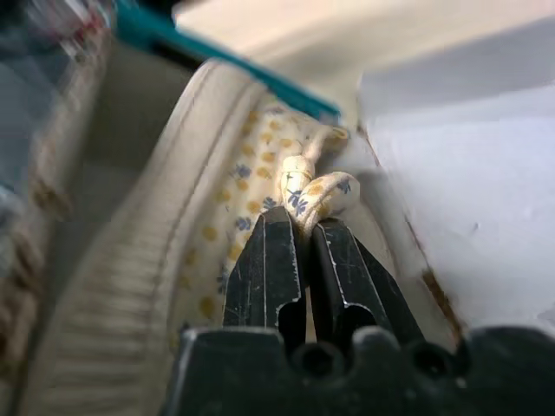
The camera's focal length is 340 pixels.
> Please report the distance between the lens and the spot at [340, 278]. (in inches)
2.7 in.
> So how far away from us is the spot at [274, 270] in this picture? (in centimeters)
6.8 cm.
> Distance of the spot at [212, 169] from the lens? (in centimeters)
11.6 cm.
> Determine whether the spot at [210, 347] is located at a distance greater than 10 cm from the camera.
No.
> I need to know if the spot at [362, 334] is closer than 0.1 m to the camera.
Yes.
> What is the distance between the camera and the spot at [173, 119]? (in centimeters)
11.8 cm.
